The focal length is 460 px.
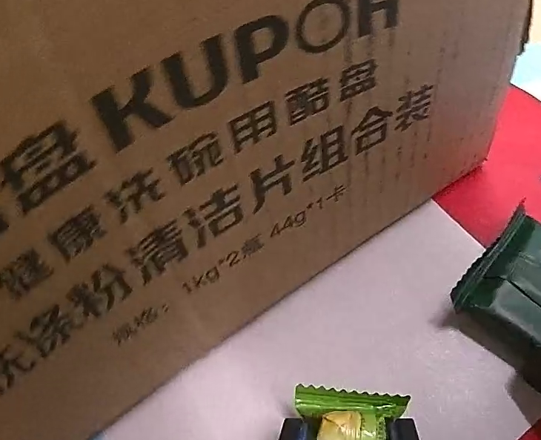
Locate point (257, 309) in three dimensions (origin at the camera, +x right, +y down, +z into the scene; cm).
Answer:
(-0.4, 2.7, 13.8)

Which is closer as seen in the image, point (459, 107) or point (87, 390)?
point (87, 390)

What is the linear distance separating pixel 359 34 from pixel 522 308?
9.2cm

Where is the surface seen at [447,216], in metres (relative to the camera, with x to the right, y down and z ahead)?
(0.065, -0.003, 0.160)

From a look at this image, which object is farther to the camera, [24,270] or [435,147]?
[435,147]

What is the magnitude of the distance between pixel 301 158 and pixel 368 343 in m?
0.06

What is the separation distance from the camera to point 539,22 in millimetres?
261

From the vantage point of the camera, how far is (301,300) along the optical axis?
0.482 feet

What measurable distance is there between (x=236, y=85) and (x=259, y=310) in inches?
3.08

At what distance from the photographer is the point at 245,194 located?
0.10 meters

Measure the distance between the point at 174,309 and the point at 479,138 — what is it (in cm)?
11.9

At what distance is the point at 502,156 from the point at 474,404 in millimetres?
111

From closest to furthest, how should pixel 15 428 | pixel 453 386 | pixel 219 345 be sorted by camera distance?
pixel 15 428, pixel 453 386, pixel 219 345

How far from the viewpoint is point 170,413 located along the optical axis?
130 mm

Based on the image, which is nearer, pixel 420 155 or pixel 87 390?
pixel 87 390

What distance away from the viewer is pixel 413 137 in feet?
0.42

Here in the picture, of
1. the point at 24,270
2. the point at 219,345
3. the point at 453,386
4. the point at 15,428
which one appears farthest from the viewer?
the point at 219,345

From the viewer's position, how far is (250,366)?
0.14 metres

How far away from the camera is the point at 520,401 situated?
112 mm

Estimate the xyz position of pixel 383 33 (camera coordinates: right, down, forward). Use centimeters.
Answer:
(2.3, -4.2, 9.3)

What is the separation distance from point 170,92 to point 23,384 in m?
0.07

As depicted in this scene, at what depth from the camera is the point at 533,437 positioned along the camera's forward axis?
0.343ft

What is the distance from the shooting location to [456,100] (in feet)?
0.42
